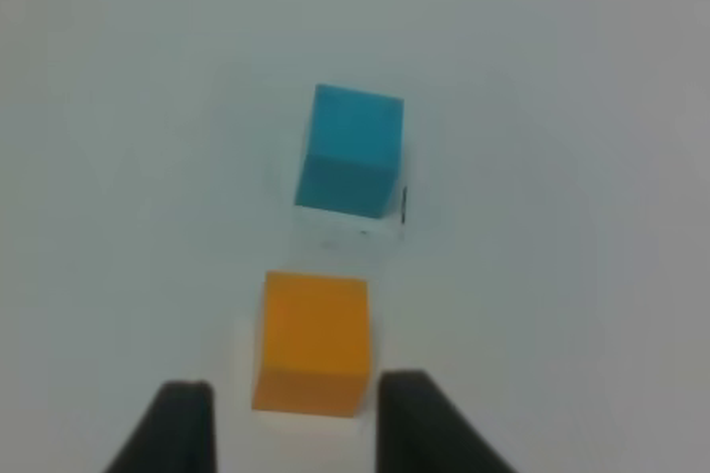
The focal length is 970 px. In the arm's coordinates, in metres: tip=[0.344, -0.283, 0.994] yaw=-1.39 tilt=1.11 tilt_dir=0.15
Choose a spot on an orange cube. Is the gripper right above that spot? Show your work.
Orange cube: pixel (312, 343)
Spot straight below the gripper: below the image
Offset right in the image ≈ 0.039 m
Offset up in the image ≈ 0.128 m
Image right, in the arm's axes = (cos(yaw), sin(yaw)) = (cos(-1.39), sin(-1.39)) = (0.180, -0.984)
Image up, in the arm's axes = (-sin(yaw), cos(yaw)) = (0.984, 0.180)
Move = offset right × image right + offset up × image up = 0.039 × (0.180, -0.984) + 0.128 × (0.984, 0.180) = (0.133, -0.015) m
Goal = tip + move = (0.344, -0.283) + (0.133, -0.015) = (0.477, -0.298) m
Distance to move = √(0.133² + (-0.015)²) = 0.134 m
Lined up (within 0.02 m)? 0.134 ≥ 0.02, so no
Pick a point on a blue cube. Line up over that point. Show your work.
Blue cube: pixel (354, 152)
Spot straight below the gripper: below the image
Offset right in the image ≈ 0.061 m
Offset up in the image ≈ 0.222 m
Image right, in the arm's axes = (cos(yaw), sin(yaw)) = (cos(-1.39), sin(-1.39)) = (0.180, -0.984)
Image up, in the arm's axes = (-sin(yaw), cos(yaw)) = (0.984, 0.180)
Move = offset right × image right + offset up × image up = 0.061 × (0.180, -0.984) + 0.222 × (0.984, 0.180) = (0.229, -0.020) m
Goal = tip + move = (0.344, -0.283) + (0.229, -0.020) = (0.573, -0.303) m
Distance to move = √(0.229² + (-0.020)²) = 0.230 m
Lined up to begin with (within 0.02 m)? 0.230 ≥ 0.02, so no
